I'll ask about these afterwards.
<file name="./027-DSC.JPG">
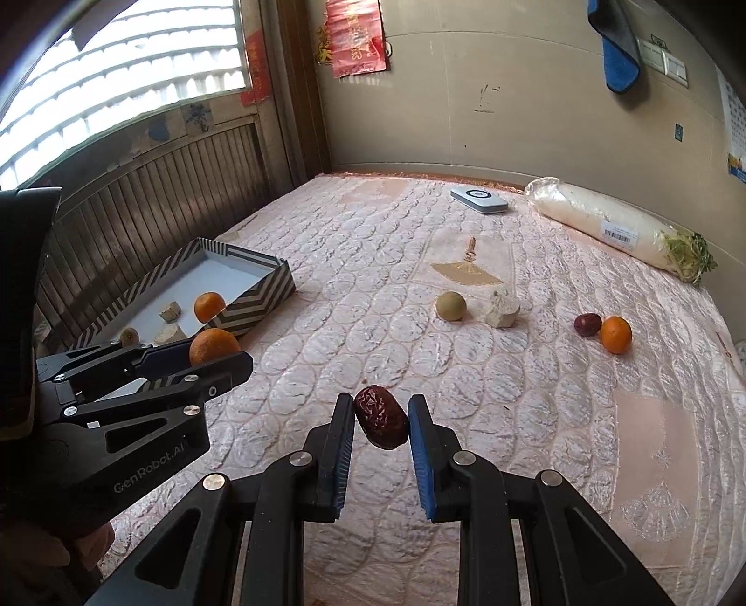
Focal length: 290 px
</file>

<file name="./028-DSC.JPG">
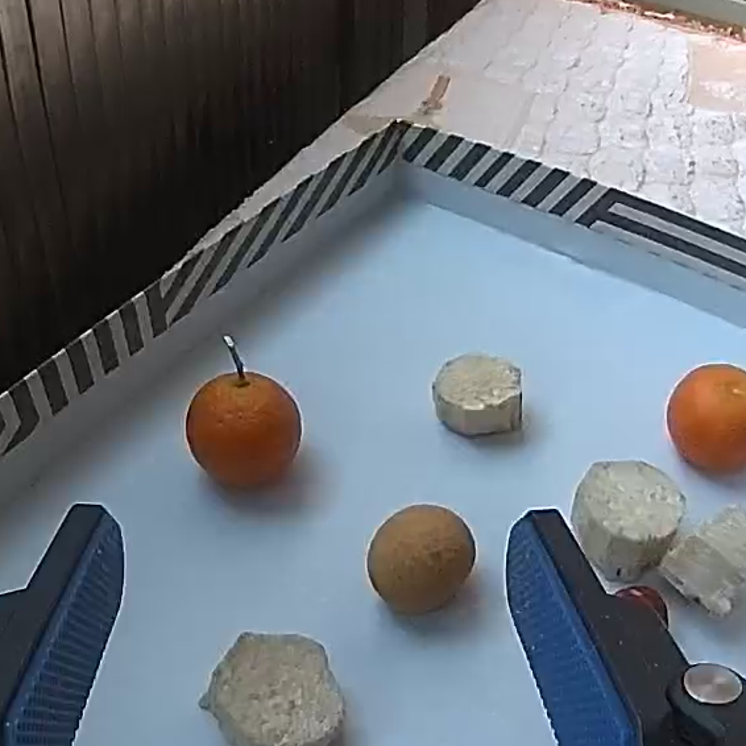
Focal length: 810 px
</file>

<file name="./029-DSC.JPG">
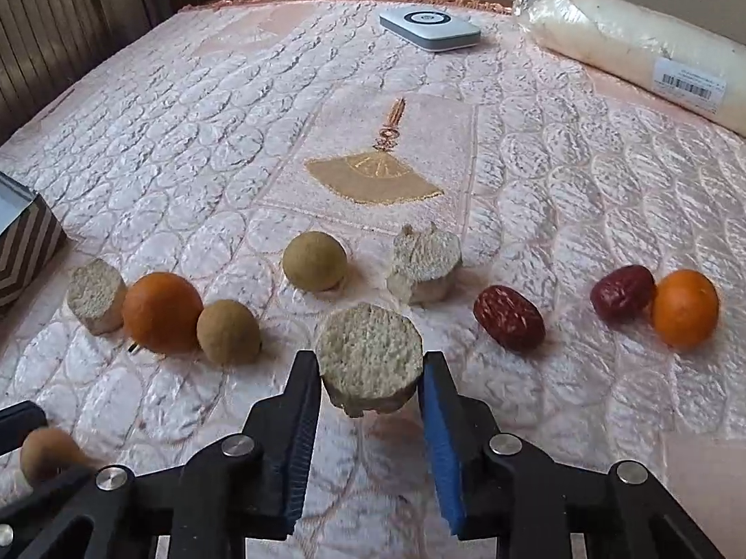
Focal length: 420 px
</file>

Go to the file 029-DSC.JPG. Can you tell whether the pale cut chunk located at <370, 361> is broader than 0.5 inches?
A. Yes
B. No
A
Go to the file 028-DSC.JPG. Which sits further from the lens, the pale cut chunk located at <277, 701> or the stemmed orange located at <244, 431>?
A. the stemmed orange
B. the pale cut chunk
A
